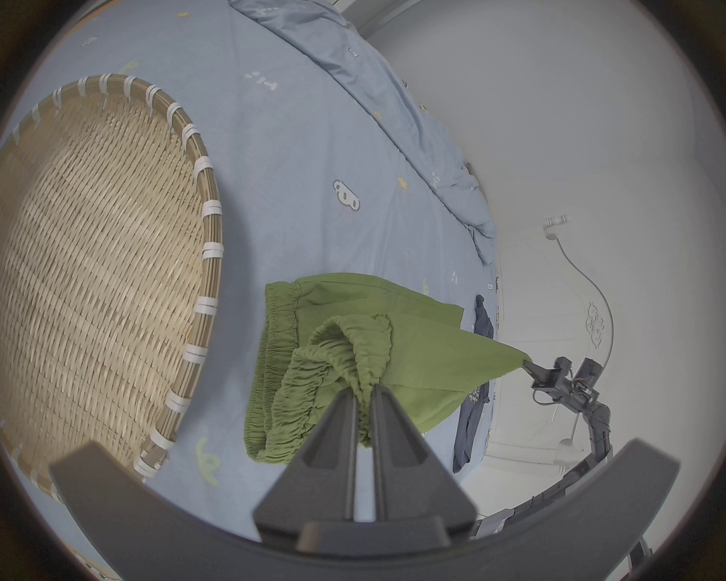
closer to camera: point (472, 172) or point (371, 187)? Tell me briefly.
Point (371, 187) is closer to the camera.

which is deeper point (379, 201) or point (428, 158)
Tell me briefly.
Point (428, 158), I'd say.

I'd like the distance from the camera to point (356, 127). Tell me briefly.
The camera is 0.309 m from point (356, 127).

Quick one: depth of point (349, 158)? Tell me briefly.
0.283 m or so.

